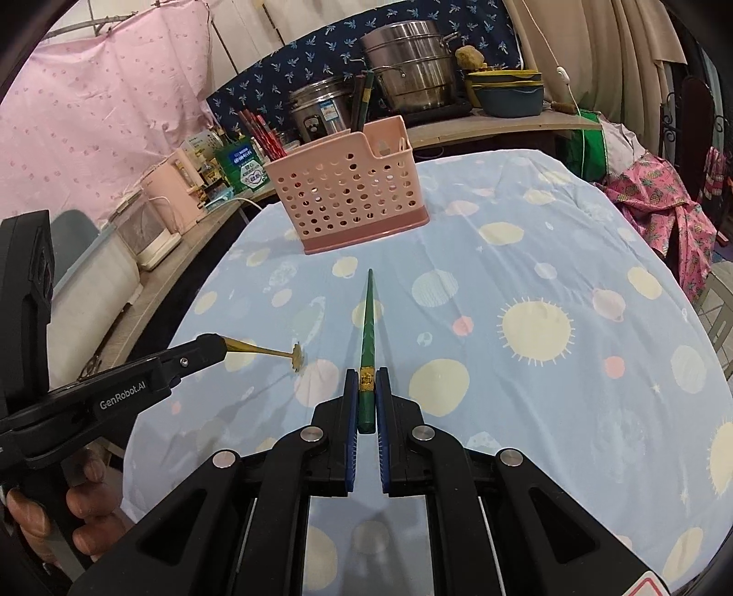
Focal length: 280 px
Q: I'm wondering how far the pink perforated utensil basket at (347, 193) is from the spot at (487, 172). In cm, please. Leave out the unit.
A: 26.5
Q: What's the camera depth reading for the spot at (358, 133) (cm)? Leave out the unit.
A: 27.8
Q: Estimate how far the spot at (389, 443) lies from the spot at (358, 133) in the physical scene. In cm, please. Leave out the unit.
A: 31.3
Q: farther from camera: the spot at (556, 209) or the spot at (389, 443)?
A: spot at (556, 209)
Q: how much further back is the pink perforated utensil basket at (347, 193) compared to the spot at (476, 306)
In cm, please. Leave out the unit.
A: 9.6
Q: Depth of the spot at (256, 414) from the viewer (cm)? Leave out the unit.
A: 23.7
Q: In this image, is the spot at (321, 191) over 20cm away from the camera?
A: Yes
